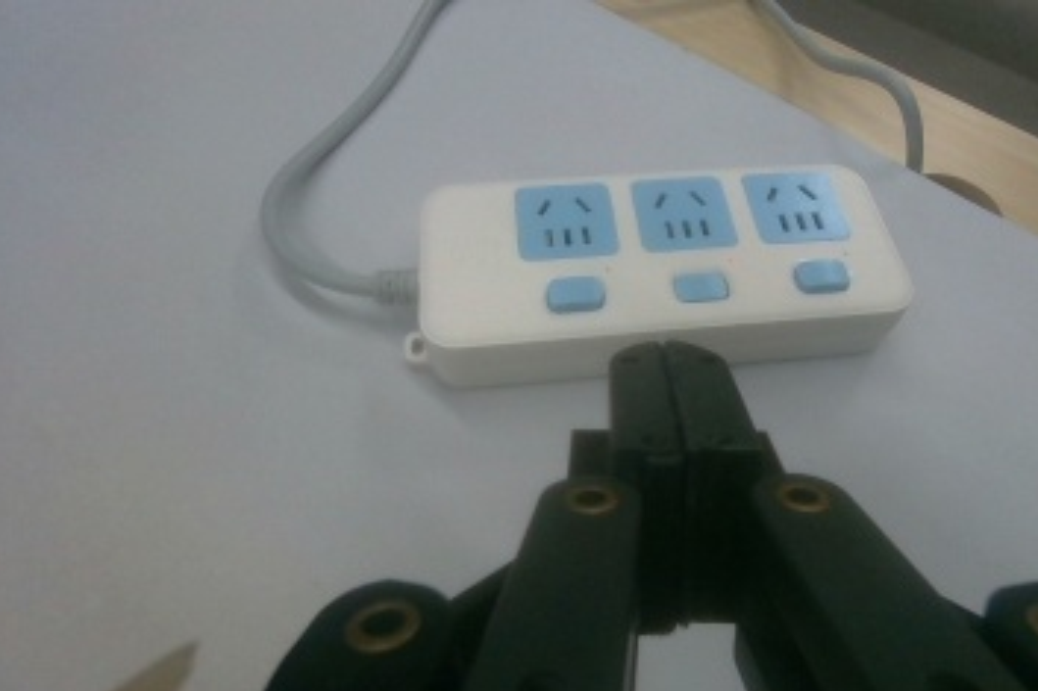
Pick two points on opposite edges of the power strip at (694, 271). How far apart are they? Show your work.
Physical span ≈ 16.4 cm
Opposite edges: (420, 288), (902, 259)
Apparent span = √((902 − 420)² + (288 − 259)²) = 483 px
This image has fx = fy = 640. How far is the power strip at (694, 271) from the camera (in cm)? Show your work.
Distance = focal length × physical span / apparent span = 640 × 16.4 / 483 = 21.7 cm
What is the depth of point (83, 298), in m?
0.234
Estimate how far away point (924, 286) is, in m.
0.256
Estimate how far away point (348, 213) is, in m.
0.261
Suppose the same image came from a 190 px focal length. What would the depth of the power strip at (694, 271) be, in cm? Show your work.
Distance = focal length × physical span / apparent span = 190 × 16.4 / 483 = 6.5 cm
